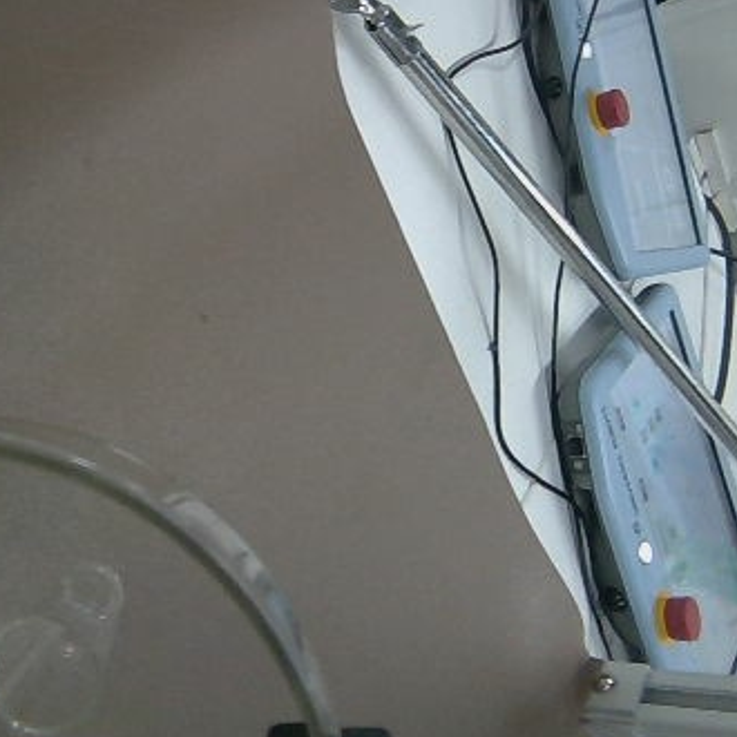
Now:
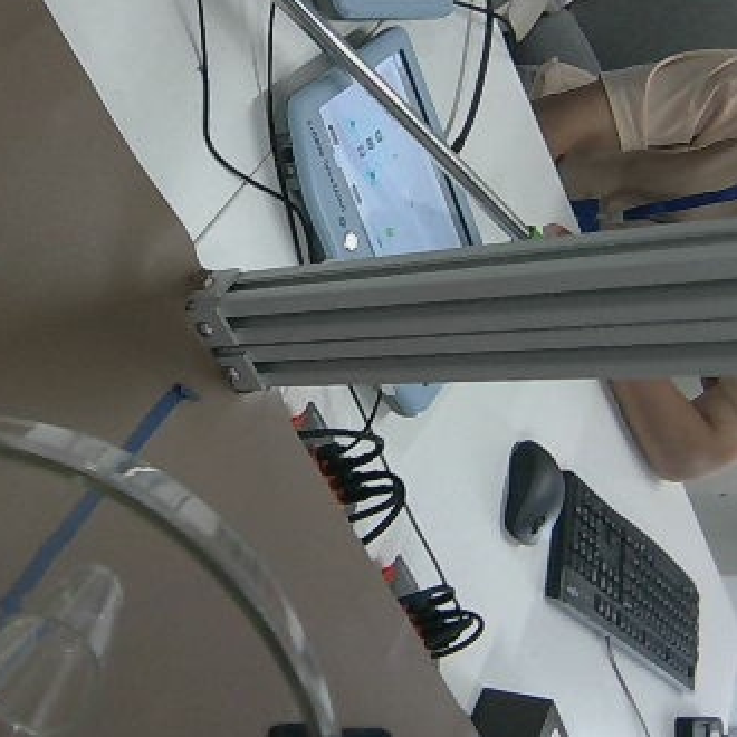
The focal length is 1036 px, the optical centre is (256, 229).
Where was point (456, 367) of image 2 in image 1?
out of view
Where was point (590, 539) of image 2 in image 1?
out of view
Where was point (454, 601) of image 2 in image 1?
out of view
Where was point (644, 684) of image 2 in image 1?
out of view
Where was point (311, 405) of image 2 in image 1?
out of view
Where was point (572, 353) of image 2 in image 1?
out of view
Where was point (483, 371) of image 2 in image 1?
out of view
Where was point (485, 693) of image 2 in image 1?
out of view
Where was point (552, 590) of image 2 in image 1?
out of view
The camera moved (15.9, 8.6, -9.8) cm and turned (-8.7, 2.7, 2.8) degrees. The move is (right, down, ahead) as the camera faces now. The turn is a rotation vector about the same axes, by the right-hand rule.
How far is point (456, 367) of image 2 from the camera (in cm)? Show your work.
In image 1: out of view, so can't triangulate
Depth by eye ≈ 49.9 cm
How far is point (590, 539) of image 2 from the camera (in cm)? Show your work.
In image 1: out of view, so can't triangulate
Depth by eye ≈ 110.6 cm
